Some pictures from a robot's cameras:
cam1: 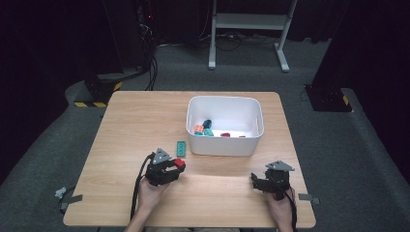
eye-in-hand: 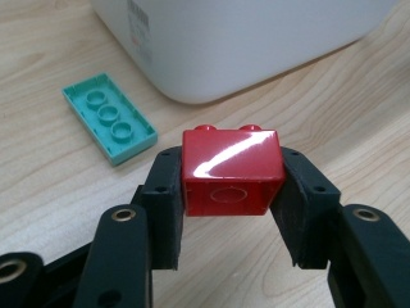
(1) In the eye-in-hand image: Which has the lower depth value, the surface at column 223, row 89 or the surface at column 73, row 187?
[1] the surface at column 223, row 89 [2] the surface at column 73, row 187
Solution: 2
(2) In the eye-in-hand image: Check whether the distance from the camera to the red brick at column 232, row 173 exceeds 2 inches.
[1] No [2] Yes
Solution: 2
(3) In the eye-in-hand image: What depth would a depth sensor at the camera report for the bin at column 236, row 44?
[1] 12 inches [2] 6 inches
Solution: 2
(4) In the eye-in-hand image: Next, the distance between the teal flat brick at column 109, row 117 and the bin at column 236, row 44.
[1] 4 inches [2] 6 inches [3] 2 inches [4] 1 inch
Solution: 1
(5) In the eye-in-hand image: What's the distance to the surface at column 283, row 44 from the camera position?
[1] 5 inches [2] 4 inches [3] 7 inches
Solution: 3
